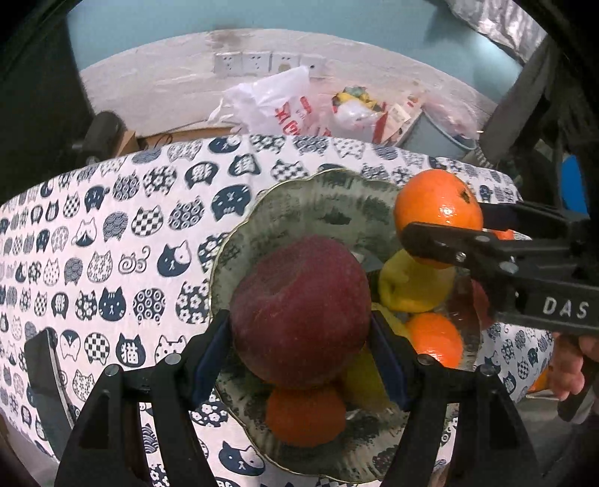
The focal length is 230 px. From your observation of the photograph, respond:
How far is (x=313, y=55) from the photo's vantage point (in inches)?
19.79

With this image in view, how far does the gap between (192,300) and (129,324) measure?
76mm

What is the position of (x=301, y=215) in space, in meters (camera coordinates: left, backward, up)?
(-0.004, -0.217, 0.035)

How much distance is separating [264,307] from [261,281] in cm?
1.7

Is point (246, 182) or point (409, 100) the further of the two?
point (409, 100)

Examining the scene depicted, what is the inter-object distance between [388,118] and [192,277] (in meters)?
0.800

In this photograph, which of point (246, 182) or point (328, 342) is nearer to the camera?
point (328, 342)

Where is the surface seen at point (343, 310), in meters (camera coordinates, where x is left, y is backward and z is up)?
(-0.018, -0.086, -0.023)

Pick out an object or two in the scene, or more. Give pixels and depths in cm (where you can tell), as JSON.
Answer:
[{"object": "large orange", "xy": [438, 206], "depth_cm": 10.5}, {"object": "dark red apple", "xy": [297, 311], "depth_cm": 8.1}, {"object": "grey-green patterned bowl", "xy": [330, 198]}]

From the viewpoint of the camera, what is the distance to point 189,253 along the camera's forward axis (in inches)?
7.60

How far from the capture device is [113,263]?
18.6cm

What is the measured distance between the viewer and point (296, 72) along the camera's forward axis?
1.735 ft

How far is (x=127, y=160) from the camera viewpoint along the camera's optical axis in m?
0.207

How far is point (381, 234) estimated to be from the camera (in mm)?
237

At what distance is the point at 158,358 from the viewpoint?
159 mm

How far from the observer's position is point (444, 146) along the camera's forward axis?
1.901 feet

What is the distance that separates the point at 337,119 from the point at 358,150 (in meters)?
0.350

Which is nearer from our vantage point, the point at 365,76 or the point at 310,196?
the point at 310,196
